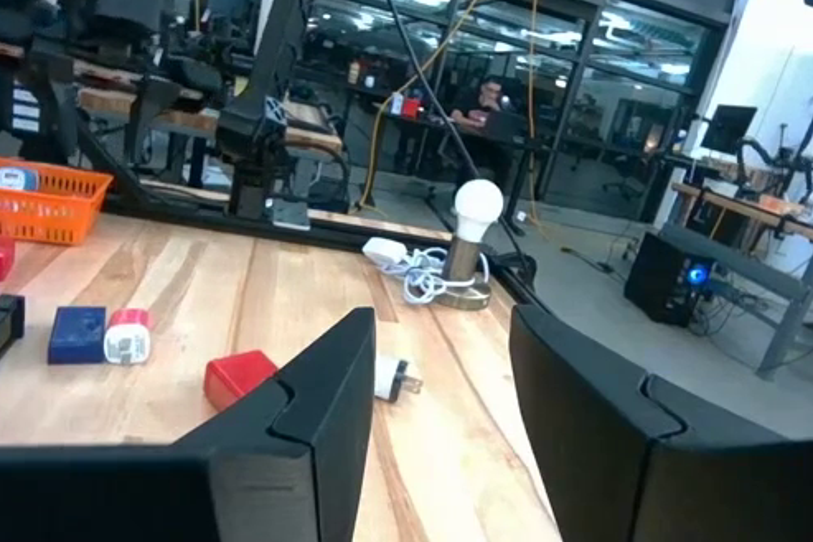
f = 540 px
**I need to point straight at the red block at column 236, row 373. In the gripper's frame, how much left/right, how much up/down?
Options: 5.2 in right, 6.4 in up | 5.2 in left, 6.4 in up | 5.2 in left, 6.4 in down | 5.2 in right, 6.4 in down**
5.2 in left, 6.4 in down

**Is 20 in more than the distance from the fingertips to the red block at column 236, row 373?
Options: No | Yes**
Yes

